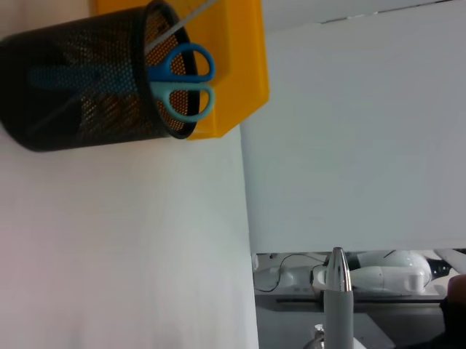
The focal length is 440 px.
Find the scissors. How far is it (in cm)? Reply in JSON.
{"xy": [164, 83], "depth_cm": 29.5}
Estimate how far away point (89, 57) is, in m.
0.251
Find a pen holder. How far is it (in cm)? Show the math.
Pixel: (57, 108)
Edges: (89, 18), (100, 144)
Apparent size = √((100 - 89)² + (144 - 18)²) = 126 px
Real size ≈ 7.6 cm
Depth = focal length · real size / apparent size = 440 · 7.6 / 126 = 26.5 cm
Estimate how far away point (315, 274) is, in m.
1.757
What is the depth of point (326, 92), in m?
0.776
